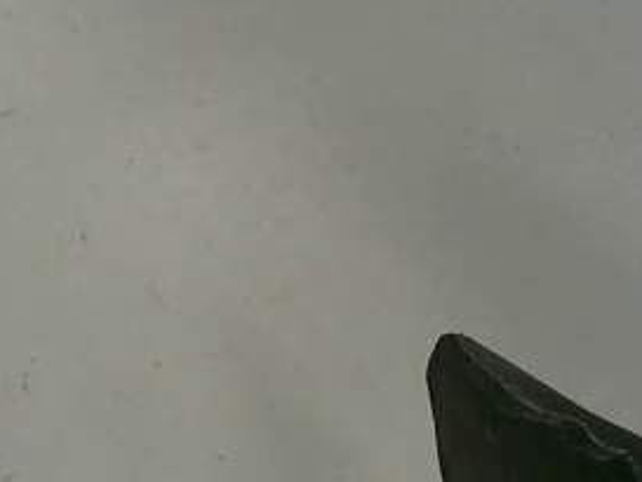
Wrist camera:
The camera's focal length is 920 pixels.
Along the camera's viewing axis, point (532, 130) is 33.5 cm out.
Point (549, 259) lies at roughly 31.5 cm from the camera.
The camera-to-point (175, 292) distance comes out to 32.1 cm.
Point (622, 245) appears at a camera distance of 31.5 cm.
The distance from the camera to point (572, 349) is 30.2 cm.
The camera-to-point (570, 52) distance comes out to 34.6 cm.
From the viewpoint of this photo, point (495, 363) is 13.3 cm away.
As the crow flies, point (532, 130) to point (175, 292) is 13.8 cm.
